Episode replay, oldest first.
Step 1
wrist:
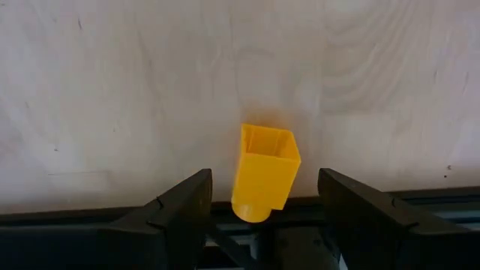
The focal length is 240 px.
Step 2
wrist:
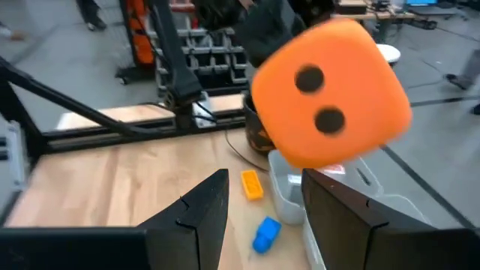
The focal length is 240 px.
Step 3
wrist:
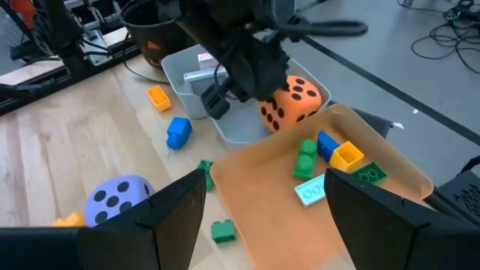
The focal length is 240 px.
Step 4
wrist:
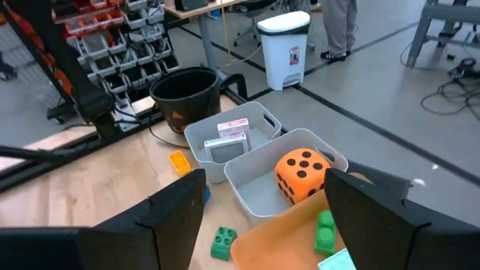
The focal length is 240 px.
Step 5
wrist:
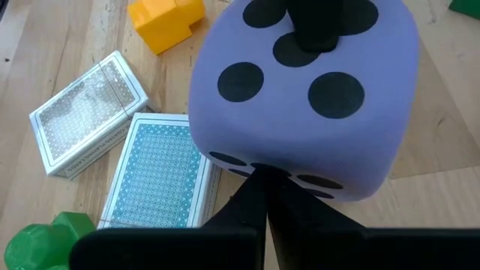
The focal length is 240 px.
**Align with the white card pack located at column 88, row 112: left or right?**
Left

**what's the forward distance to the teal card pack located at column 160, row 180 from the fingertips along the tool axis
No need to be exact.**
3 centimetres

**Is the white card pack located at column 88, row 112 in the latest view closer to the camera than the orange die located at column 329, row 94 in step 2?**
Nope

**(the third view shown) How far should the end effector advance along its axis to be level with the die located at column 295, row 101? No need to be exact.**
28 centimetres

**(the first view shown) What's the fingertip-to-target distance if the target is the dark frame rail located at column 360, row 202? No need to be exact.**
4 centimetres

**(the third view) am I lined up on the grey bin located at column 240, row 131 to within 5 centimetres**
Nope

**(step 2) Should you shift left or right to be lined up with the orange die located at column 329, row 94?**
Right

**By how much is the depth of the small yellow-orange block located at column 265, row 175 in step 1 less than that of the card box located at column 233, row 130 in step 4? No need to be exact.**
40 centimetres

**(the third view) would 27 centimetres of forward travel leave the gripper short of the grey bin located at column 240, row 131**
Yep

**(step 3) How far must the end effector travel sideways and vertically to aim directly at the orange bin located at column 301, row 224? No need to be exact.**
Right by 8 centimetres, down by 19 centimetres

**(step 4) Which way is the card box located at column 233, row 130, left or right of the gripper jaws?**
Left

